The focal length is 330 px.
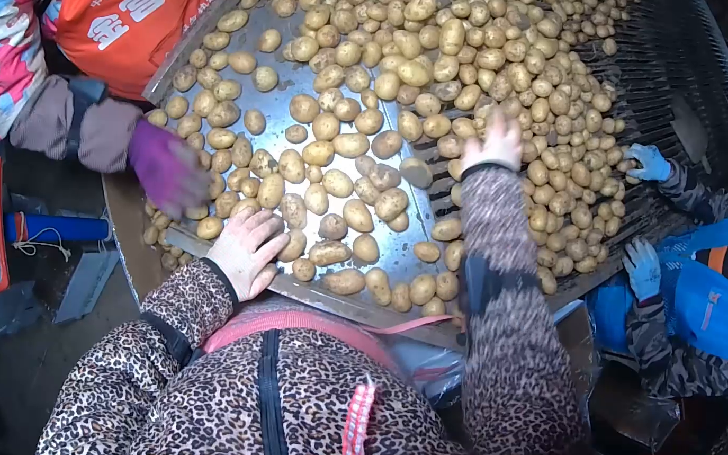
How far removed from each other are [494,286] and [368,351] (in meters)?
0.20

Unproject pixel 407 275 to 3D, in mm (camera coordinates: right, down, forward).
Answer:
(74, 82, 553)

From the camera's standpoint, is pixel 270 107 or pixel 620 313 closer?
pixel 270 107

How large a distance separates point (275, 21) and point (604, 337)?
3.684 feet

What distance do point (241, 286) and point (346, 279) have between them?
0.16 meters

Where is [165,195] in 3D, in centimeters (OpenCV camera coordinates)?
(-29.3, -4.5, 41.1)

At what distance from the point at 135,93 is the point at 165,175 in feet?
0.74

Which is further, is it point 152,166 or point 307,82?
point 307,82

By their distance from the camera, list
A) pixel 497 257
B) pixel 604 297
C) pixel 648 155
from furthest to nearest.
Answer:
pixel 604 297 > pixel 648 155 > pixel 497 257

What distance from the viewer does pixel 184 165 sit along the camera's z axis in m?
0.40

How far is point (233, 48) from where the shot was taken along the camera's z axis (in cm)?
50.7

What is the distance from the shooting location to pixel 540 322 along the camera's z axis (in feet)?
0.97

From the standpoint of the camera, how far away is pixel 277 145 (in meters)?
0.53

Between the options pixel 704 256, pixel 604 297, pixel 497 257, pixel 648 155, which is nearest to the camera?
pixel 497 257

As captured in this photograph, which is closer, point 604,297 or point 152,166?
point 152,166

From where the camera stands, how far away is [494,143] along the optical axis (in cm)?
41.1

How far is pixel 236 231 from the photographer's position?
1.466ft

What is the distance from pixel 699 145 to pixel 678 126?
15.4 cm

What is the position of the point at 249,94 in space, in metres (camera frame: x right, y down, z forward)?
(-0.209, -0.231, 0.519)

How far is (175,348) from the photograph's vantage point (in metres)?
0.33

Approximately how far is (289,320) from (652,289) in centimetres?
70.3

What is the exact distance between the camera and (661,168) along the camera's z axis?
1.648 feet

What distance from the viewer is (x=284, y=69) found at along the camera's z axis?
52.7 centimetres
